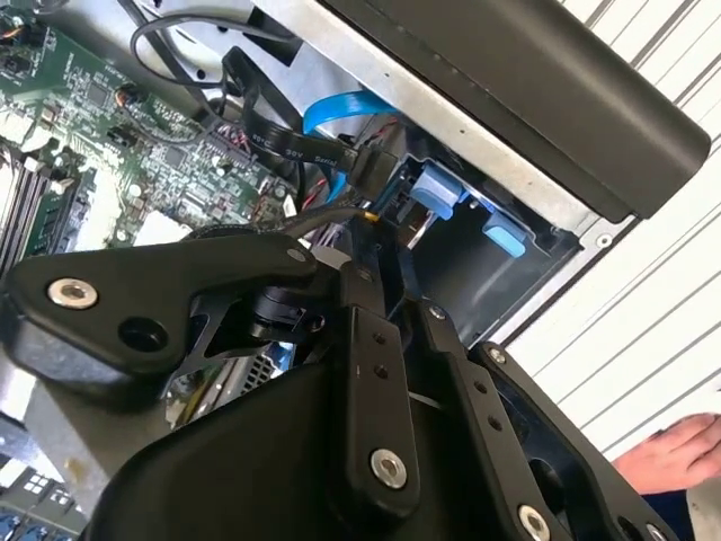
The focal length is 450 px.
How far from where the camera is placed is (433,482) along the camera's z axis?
0.075 metres

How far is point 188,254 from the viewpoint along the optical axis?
0.092m

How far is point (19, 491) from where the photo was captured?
1.066 feet

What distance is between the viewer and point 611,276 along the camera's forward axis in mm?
339

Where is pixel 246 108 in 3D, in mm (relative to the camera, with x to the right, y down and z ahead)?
(-31, -44, 123)

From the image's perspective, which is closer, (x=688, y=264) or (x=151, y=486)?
(x=151, y=486)

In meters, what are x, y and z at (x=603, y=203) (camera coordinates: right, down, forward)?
(0.079, -0.021, 0.142)

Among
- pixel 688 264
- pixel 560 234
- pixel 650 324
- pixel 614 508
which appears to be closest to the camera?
pixel 614 508

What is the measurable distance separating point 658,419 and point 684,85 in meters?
0.294

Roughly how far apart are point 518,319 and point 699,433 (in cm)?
51.5

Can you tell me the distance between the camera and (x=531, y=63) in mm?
127

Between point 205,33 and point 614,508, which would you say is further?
point 205,33

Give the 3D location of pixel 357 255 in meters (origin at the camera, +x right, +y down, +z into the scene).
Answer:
(0.000, -0.004, 0.138)

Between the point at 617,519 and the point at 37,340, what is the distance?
0.102 m

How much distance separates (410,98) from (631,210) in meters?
0.079

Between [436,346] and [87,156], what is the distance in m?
0.302

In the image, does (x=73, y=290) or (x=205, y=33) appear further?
(x=205, y=33)

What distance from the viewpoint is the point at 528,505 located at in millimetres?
69

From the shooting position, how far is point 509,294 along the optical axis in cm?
18.1

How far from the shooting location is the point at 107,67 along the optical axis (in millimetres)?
279

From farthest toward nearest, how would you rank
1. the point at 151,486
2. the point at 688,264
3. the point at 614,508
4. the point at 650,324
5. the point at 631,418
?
the point at 631,418
the point at 650,324
the point at 688,264
the point at 614,508
the point at 151,486

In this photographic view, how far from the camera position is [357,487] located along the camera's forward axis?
0.061 meters

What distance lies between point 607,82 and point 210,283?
12.5cm
